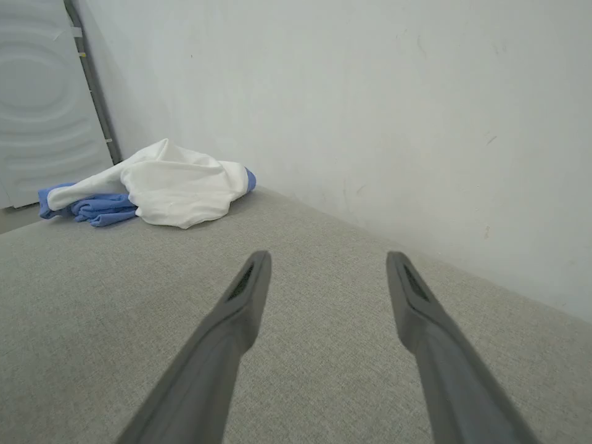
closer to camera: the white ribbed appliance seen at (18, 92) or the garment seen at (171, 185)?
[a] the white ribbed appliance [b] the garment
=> b
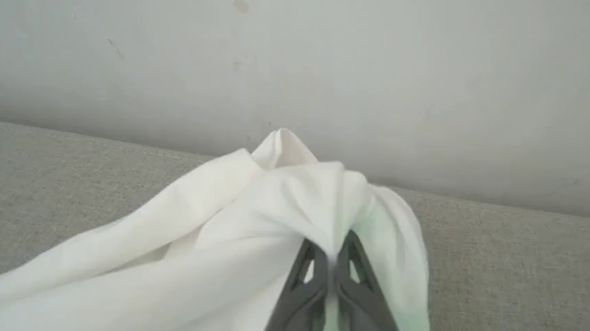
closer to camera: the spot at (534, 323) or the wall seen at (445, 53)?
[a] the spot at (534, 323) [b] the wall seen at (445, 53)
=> a
